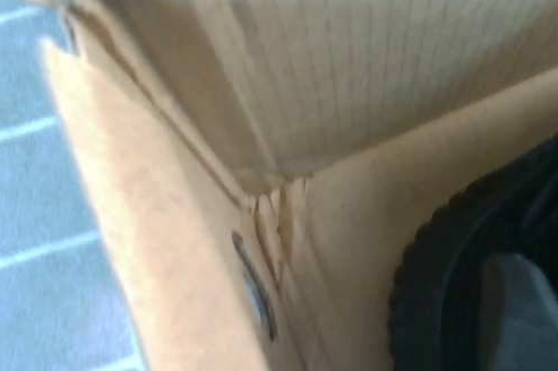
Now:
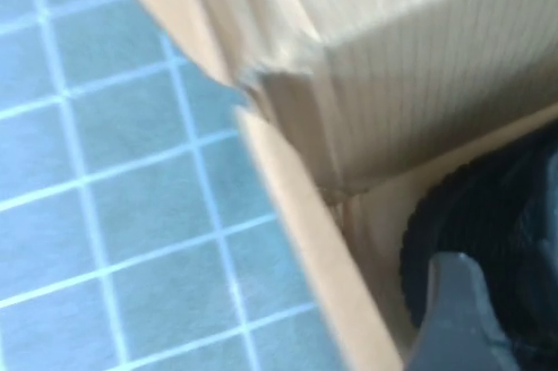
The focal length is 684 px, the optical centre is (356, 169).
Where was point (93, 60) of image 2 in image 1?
out of view
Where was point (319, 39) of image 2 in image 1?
out of view
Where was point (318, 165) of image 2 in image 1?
[235, 140]
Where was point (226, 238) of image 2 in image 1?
hidden
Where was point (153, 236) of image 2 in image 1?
[24, 229]
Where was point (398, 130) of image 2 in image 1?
[349, 94]
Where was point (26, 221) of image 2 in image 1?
out of view
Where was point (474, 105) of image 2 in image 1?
[455, 63]
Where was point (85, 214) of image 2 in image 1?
out of view
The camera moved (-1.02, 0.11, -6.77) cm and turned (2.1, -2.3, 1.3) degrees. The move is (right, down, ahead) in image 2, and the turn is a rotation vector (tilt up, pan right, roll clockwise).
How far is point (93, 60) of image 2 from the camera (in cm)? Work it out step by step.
In image 1: out of view, so can't triangulate
Depth by eye ≈ 31.3 cm
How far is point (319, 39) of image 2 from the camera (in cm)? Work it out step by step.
In image 1: out of view, so can't triangulate
Depth by eye ≈ 16.9 cm
